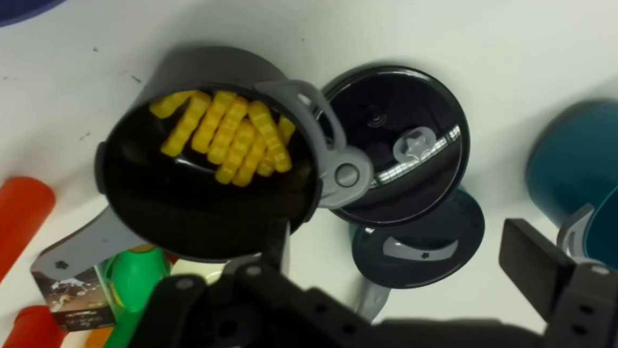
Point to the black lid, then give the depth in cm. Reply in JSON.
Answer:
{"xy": [369, 97], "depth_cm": 27.4}

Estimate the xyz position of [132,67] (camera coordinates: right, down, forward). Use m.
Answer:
(-0.113, -0.068, 0.258)

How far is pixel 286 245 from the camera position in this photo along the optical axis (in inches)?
5.56

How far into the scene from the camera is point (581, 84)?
30.5 cm

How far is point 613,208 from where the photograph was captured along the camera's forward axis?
0.339 m

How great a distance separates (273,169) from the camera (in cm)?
29.0

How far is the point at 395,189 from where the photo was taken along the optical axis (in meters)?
0.299

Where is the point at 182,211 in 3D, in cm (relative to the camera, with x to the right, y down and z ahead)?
(-8.8, 2.6, 27.5)

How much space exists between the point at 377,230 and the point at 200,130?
155mm

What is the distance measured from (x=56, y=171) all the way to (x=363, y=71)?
0.231m

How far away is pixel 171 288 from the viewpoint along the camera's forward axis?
10.5 centimetres

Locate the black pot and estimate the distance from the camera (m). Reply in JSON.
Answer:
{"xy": [225, 66], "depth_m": 0.210}

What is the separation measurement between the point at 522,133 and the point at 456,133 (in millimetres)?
77

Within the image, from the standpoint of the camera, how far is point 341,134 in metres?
0.218

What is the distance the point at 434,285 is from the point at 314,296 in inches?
13.90

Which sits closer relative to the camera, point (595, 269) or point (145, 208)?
point (595, 269)

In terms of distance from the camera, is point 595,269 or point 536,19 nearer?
point 595,269

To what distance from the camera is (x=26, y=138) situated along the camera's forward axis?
27.3 cm

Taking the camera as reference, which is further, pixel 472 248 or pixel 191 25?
pixel 472 248
